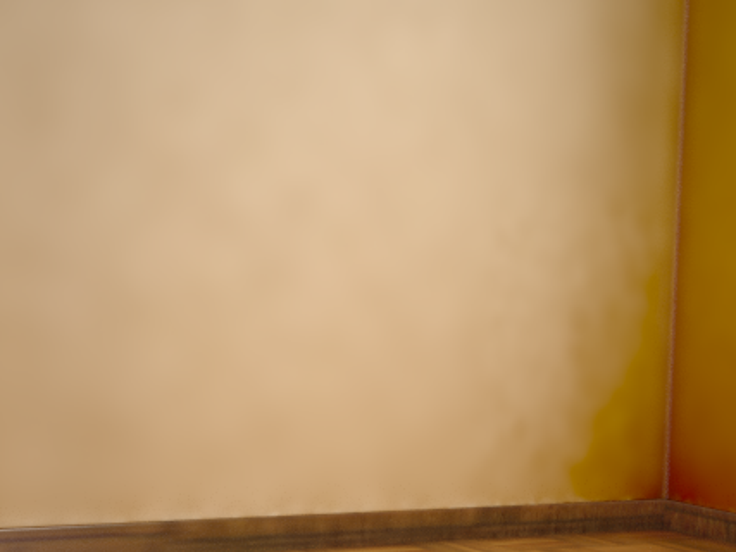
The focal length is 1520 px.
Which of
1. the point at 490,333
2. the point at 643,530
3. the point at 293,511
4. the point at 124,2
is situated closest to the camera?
the point at 124,2

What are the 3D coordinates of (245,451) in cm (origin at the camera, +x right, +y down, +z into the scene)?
(-34, 49, 444)

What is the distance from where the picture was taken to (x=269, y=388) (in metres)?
4.47

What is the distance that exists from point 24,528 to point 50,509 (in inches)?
3.2

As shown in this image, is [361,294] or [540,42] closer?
[361,294]

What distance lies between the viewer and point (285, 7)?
446cm

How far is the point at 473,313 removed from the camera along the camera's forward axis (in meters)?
4.85

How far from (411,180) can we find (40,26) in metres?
1.24

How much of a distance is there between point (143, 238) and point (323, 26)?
0.84m

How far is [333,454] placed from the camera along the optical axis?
4.59m

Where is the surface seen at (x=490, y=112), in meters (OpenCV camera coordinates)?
(0.39, -0.52, 4.86)

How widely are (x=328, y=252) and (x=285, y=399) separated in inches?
17.6

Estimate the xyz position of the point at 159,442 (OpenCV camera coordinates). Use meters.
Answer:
(-0.57, 0.45, 4.30)

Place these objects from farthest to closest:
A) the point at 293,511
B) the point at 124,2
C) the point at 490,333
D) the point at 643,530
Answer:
1. the point at 643,530
2. the point at 490,333
3. the point at 293,511
4. the point at 124,2

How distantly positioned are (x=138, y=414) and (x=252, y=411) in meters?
0.35

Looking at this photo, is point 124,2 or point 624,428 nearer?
point 124,2

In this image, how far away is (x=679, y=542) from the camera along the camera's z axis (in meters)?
4.97

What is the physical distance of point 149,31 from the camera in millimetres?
4244

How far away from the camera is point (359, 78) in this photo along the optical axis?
15.1 feet

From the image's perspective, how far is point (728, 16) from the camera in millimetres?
5121

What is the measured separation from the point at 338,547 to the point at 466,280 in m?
0.91

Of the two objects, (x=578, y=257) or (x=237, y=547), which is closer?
(x=237, y=547)

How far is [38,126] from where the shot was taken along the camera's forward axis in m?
4.09
